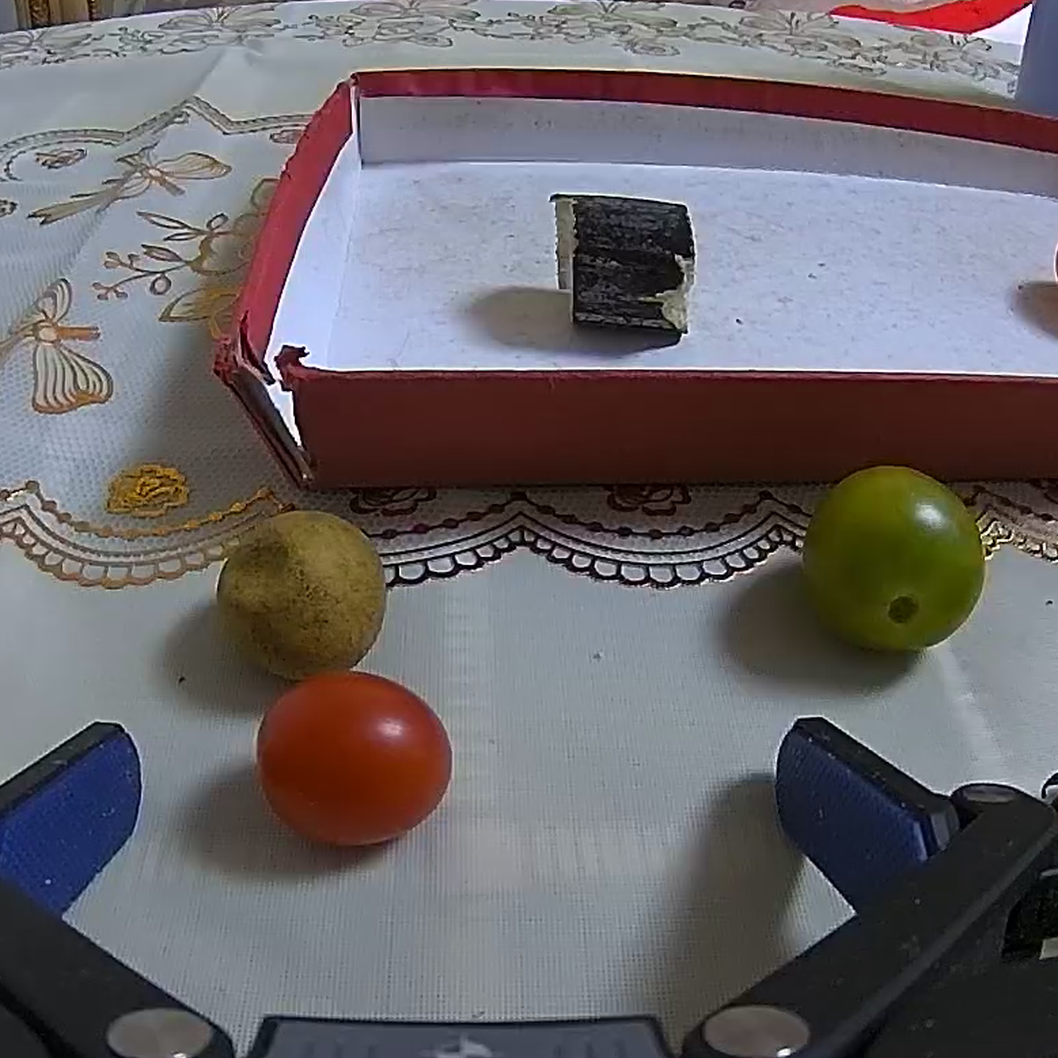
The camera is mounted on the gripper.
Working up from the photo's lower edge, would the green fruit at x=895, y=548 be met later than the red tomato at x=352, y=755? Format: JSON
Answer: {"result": "yes"}
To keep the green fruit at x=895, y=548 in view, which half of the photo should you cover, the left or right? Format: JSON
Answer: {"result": "left"}
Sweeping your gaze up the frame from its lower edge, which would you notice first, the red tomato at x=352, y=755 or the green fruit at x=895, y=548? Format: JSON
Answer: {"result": "the red tomato"}
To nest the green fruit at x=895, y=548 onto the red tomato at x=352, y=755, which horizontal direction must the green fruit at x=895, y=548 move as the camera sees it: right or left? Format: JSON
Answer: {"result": "left"}
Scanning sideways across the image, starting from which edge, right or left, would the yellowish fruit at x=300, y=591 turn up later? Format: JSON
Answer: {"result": "right"}
